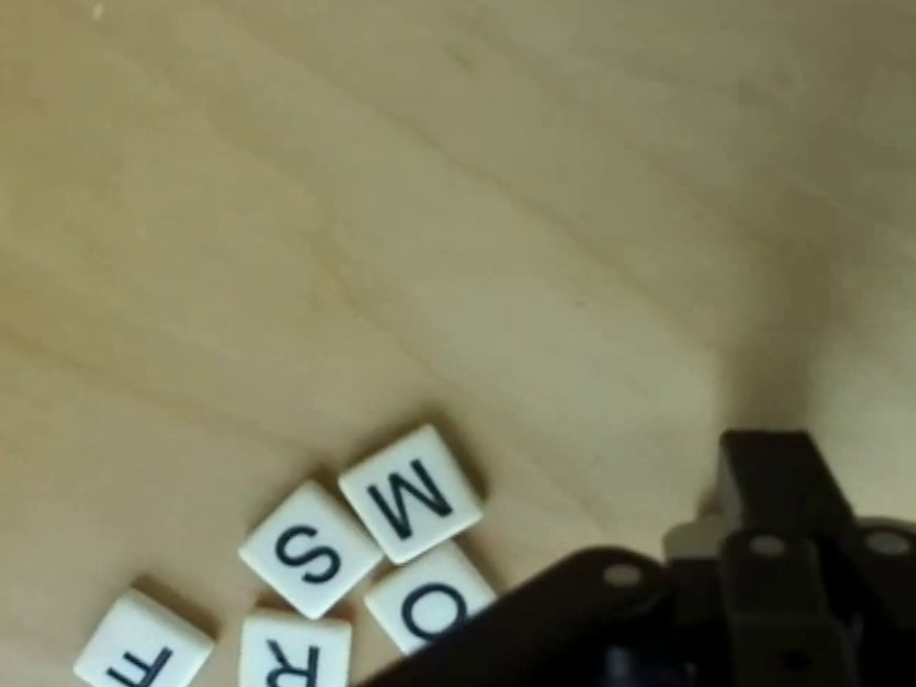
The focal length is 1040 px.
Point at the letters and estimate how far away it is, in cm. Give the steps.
Pixel: (313, 554)
Opposite edges: (272, 511), (348, 592)
Span in pixels = √((348 − 272)² + (592 − 511)²) = 111 px
Real span ≈ 1.9 cm
Depth = focal length × real span ÷ span in pixels = 1040 × 1.9 ÷ 111 = 17.8 cm
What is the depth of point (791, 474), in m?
0.151
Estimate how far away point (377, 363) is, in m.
0.171
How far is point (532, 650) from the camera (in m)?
0.106
